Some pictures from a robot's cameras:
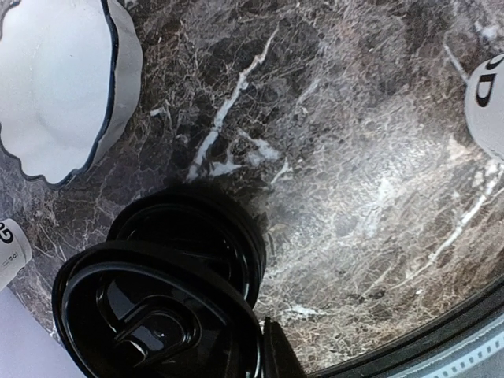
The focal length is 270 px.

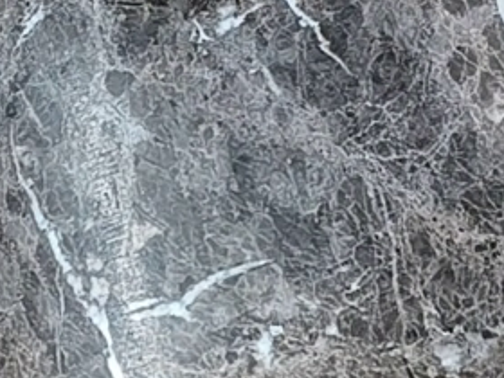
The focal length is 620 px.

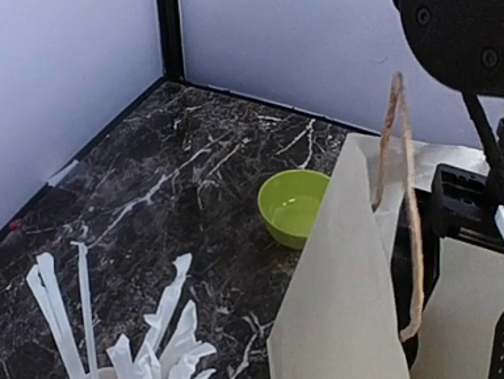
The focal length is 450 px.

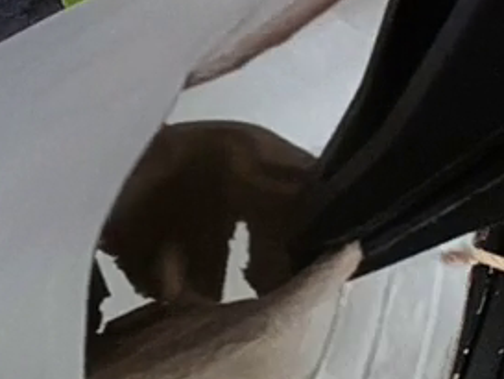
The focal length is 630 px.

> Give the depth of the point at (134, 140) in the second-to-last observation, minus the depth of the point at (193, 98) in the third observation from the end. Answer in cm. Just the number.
40.4
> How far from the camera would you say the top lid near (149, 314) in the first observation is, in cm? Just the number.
10.3
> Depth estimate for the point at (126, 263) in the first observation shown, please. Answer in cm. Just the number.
8.6
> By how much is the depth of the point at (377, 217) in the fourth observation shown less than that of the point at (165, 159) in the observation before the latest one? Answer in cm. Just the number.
56.4
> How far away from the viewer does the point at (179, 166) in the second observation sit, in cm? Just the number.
29.6
